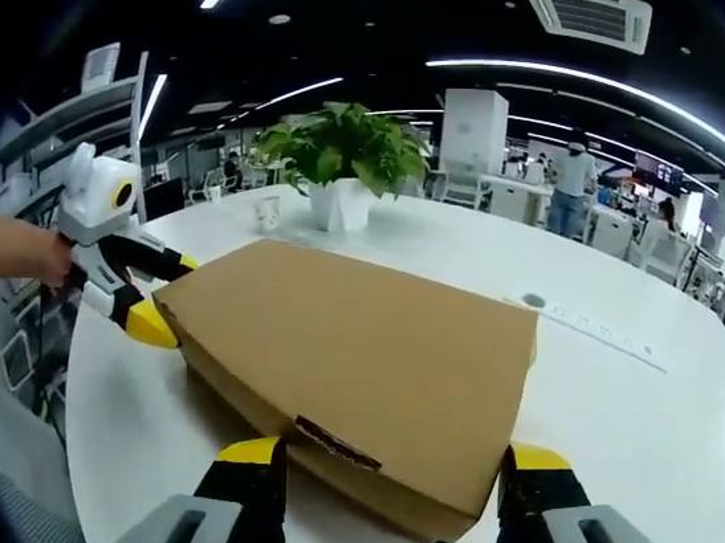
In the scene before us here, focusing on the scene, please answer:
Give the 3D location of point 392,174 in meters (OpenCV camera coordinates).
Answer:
(0.064, -0.222, 0.606)

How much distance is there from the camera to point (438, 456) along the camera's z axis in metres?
0.08

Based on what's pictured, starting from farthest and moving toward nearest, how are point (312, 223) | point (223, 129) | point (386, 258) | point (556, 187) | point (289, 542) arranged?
point (223, 129), point (556, 187), point (312, 223), point (386, 258), point (289, 542)

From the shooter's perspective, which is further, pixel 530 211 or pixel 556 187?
pixel 530 211

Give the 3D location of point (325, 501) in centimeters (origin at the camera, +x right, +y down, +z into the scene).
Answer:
(-2.8, 14.5, 13.5)

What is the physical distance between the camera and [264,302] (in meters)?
0.18

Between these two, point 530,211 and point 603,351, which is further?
point 530,211

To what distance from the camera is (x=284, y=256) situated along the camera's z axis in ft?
0.82

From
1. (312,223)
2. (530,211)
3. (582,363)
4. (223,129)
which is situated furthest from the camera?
(223,129)

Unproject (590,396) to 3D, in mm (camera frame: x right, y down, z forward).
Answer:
(230, 119, 192)

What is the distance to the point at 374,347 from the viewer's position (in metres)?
0.14

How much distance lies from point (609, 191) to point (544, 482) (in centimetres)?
599.1

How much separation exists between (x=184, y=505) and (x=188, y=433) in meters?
0.18

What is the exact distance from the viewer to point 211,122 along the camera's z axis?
5.24 m

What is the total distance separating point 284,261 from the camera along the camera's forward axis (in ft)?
0.78

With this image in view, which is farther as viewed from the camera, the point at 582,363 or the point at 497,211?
the point at 497,211

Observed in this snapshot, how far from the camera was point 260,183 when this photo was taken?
496.9cm

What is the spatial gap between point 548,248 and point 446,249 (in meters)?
0.32

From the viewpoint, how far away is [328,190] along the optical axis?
23.87 inches

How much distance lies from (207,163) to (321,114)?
257.34 inches

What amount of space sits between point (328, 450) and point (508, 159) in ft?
20.61

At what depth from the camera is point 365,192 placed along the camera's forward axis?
0.64 metres

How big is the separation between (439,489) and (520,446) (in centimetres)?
3.6
